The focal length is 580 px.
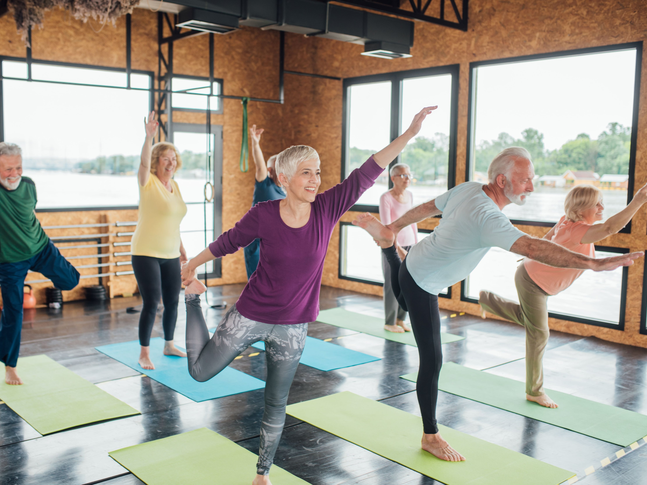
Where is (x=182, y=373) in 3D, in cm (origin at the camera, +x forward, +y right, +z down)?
(397, -96, 89)

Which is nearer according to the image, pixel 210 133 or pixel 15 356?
pixel 15 356

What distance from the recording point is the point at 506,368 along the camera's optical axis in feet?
14.0

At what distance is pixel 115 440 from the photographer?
295cm

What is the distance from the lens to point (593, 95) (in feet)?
16.9

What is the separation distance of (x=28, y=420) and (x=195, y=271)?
160cm

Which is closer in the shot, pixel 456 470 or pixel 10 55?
pixel 456 470

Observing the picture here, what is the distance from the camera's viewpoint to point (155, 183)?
12.5ft

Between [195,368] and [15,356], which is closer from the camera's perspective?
[195,368]

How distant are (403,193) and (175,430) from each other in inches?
111

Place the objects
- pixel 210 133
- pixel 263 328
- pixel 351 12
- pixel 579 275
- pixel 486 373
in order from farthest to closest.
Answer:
1. pixel 210 133
2. pixel 351 12
3. pixel 486 373
4. pixel 579 275
5. pixel 263 328

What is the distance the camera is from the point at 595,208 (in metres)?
3.29

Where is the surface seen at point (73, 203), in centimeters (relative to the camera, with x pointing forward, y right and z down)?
(632, -272, -42)

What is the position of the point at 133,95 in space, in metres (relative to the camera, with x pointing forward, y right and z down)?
(6.70, -2.19, -1.70)

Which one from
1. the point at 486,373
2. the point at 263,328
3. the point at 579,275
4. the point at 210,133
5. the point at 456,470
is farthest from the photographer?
the point at 210,133

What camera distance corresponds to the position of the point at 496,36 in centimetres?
571

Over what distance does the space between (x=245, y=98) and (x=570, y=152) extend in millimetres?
3183

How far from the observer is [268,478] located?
98.8 inches

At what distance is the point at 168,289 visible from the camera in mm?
3981

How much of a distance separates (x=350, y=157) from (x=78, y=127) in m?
3.19

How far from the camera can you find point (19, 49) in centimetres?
582

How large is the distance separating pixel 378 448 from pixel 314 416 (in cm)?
49

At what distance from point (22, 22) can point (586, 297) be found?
5.42m
